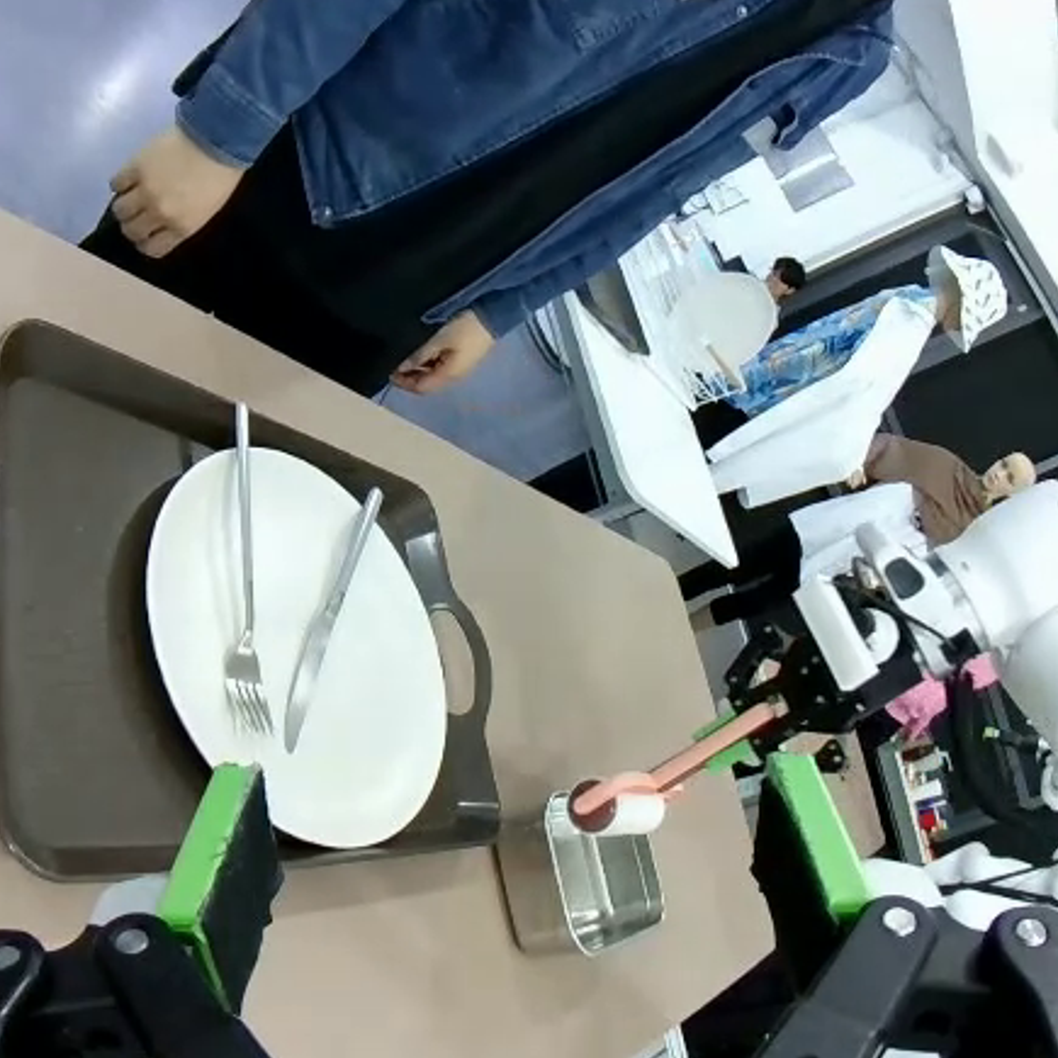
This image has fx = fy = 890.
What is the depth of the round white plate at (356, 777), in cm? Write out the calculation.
Physical size ≈ 25.0 cm
Opposite edges: (203, 463), (389, 835)
Size in pixels = √((389 − 203)² + (835 − 463)²) = 416 px
Depth = focal length × physical size ÷ size in pixels = 890 × 25.0 ÷ 416 = 53.5 cm
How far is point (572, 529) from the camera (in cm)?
103.3
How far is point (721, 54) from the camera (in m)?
0.566
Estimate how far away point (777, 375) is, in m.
2.182
